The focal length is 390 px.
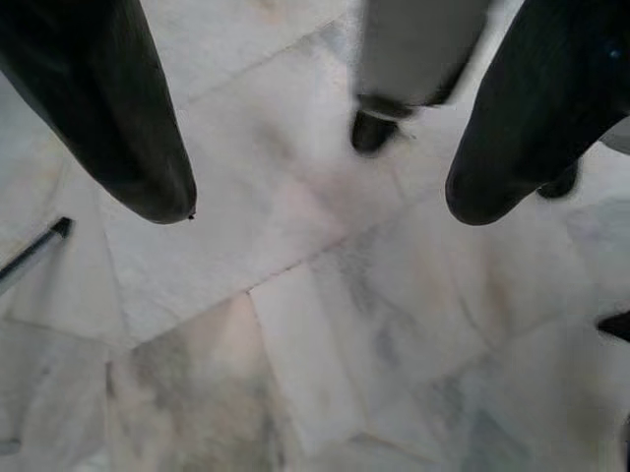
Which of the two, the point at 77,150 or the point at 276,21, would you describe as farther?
the point at 276,21

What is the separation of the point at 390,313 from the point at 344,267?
104 millimetres

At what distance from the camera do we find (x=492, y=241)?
0.626 m

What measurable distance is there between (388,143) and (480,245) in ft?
0.717

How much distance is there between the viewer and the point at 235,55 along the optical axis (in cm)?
62.4

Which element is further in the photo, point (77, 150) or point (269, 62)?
point (269, 62)

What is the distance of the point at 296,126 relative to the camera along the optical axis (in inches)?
24.79

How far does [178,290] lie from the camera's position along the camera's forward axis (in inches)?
25.93

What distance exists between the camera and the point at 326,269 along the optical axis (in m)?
0.639

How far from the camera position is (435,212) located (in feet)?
2.047

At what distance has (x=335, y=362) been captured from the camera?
647mm

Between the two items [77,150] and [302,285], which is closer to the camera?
[77,150]

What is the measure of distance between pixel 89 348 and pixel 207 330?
0.214m

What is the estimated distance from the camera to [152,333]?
2.187ft

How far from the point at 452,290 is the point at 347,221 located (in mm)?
199

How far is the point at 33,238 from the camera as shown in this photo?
0.670 m

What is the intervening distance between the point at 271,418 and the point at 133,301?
0.305 metres

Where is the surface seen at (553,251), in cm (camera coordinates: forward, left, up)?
(62.2, -37.8, -1.4)

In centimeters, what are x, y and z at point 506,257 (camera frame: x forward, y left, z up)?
(62.7, -30.5, -2.3)

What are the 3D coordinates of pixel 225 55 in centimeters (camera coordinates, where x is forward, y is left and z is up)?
(62.5, 14.2, 29.8)

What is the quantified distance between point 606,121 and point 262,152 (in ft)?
1.963
